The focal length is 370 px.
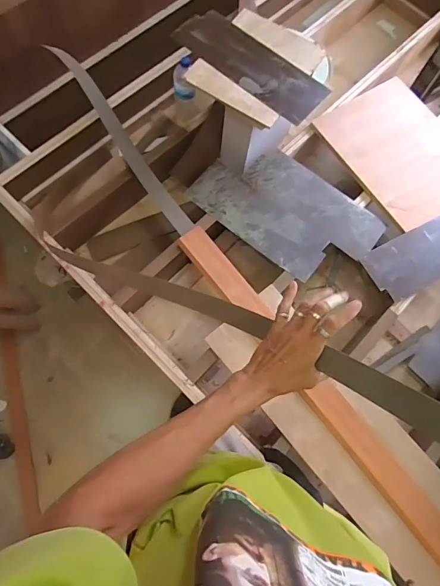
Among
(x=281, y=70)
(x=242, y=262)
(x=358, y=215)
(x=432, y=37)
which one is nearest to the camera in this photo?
(x=281, y=70)

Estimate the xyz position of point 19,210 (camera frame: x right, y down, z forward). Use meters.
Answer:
(-0.601, -0.249, 1.119)

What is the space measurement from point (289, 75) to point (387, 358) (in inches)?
36.29

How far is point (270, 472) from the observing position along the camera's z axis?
1.318 ft

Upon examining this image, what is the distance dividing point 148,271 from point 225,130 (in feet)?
1.732

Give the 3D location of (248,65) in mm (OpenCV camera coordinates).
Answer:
(81, -642, 1050)

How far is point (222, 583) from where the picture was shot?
20.1cm

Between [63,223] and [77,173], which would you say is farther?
[77,173]

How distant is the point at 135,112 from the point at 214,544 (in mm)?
1375

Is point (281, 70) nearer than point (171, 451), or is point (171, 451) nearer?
point (171, 451)

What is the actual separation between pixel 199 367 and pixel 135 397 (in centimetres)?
51.5

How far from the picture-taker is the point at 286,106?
1020mm

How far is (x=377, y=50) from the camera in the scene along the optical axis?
5.176ft

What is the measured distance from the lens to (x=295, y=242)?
1.135 m

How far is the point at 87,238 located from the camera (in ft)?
4.156

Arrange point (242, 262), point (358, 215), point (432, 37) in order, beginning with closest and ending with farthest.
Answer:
1. point (358, 215)
2. point (242, 262)
3. point (432, 37)

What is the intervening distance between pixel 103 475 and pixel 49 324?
3.913 ft

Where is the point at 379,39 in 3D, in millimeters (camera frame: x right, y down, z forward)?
(681, -1083, 1591)

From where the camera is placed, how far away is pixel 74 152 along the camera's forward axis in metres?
1.264

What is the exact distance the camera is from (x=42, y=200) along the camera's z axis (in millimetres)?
1252

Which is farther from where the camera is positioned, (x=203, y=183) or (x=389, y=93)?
(x=389, y=93)

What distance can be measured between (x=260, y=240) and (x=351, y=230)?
0.285 m

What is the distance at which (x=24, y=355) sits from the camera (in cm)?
138.9
